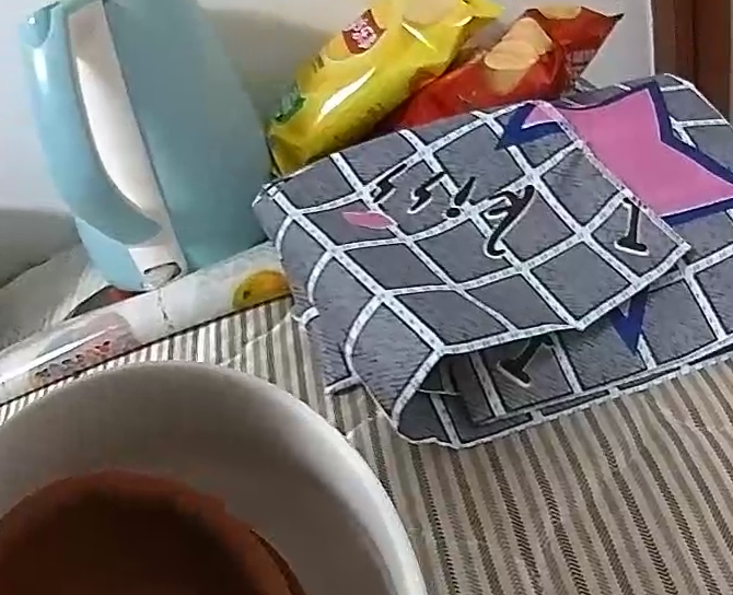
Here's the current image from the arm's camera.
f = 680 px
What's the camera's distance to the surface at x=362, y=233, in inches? 12.9
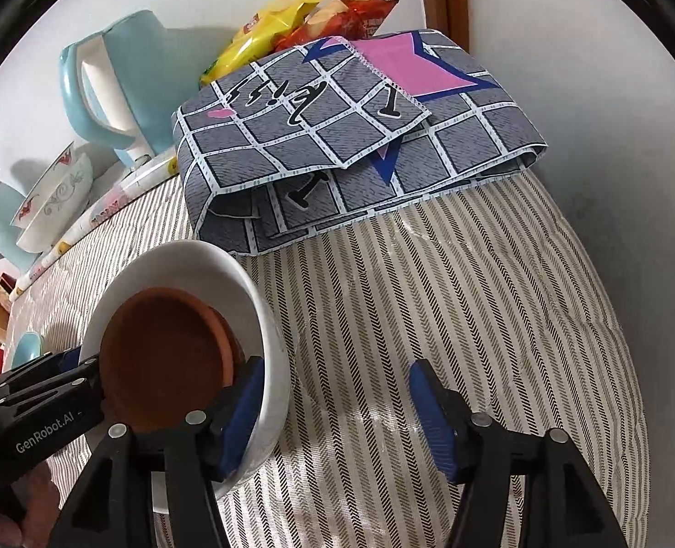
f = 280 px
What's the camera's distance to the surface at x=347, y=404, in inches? 4.9
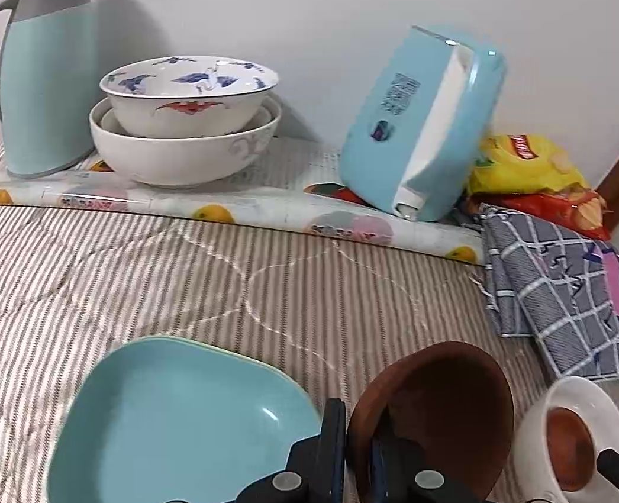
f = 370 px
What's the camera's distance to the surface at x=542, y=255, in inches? 12.7
